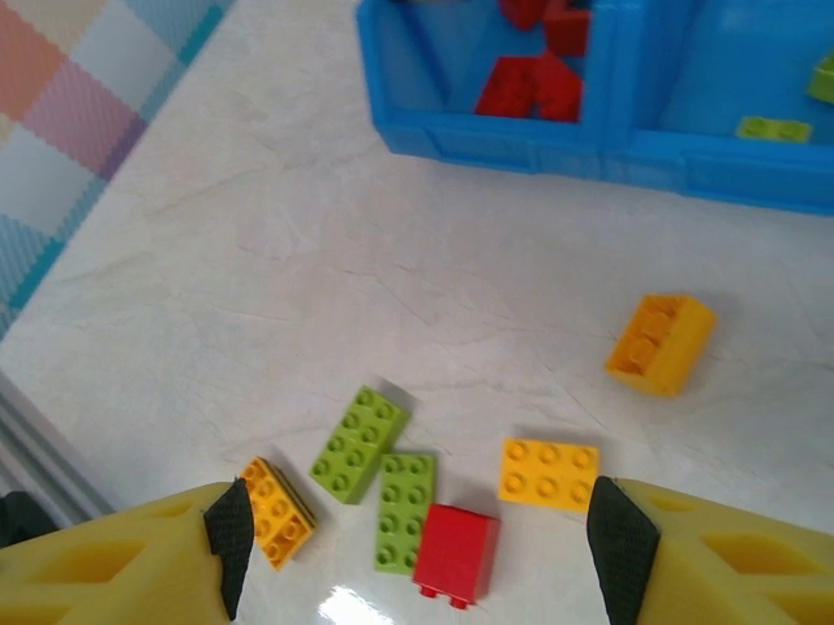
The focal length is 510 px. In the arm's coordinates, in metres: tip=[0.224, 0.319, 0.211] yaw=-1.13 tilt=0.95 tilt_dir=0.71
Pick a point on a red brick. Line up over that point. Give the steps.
Red brick: at (456, 556)
Going straight down, the gripper lands at: (558, 535)
Offset right in the image ≈ -0.046 m
Offset up in the image ≈ -0.009 m
Image right, in the arm's axes = (cos(yaw), sin(yaw)) = (cos(-1.13), sin(-1.13)) = (0.427, -0.904)
Image up, in the arm's axes = (-sin(yaw), cos(yaw)) = (0.904, 0.427)
Move = offset right · image right + offset up · image up = -0.046 · (0.427, -0.904) + (-0.009) · (0.904, 0.427) = (-0.028, 0.038) m
Goal = tip + move = (0.224, 0.319) + (-0.028, 0.038) = (0.196, 0.357) m
Length of the move = √((-0.028)² + 0.038²) = 0.047 m
Lined up to begin with (within 0.02 m)? 0.047 ≥ 0.02, so no
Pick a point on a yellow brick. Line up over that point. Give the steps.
Yellow brick: at (547, 473)
Going straight down, the gripper lands at: (558, 535)
Offset right in the image ≈ 0.000 m
Offset up in the image ≈ 0.029 m
Image right, in the arm's axes = (cos(yaw), sin(yaw)) = (cos(-1.13), sin(-1.13)) = (0.427, -0.904)
Image up, in the arm's axes = (-sin(yaw), cos(yaw)) = (0.904, 0.427)
Move = offset right · image right + offset up · image up = 0.000 · (0.427, -0.904) + 0.029 · (0.904, 0.427) = (0.026, 0.012) m
Goal = tip + move = (0.224, 0.319) + (0.026, 0.012) = (0.250, 0.331) m
Length of the move = √(0.026² + 0.012²) = 0.029 m
Lined up to begin with (within 0.02 m)? 0.029 ≥ 0.02, so no
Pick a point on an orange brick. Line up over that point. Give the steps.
Orange brick: at (275, 512)
Going straight down, the gripper lands at: (558, 535)
Offset right in the image ≈ -0.162 m
Offset up in the image ≈ 0.016 m
Image right, in the arm's axes = (cos(yaw), sin(yaw)) = (cos(-1.13), sin(-1.13)) = (0.427, -0.904)
Image up, in the arm's axes = (-sin(yaw), cos(yaw)) = (0.904, 0.427)
Move = offset right · image right + offset up · image up = -0.162 · (0.427, -0.904) + 0.016 · (0.904, 0.427) = (-0.055, 0.153) m
Goal = tip + move = (0.224, 0.319) + (-0.055, 0.153) = (0.169, 0.472) m
Length of the move = √((-0.055)² + 0.153²) = 0.163 m
Lined up to begin with (within 0.02 m)? 0.163 ≥ 0.02, so no
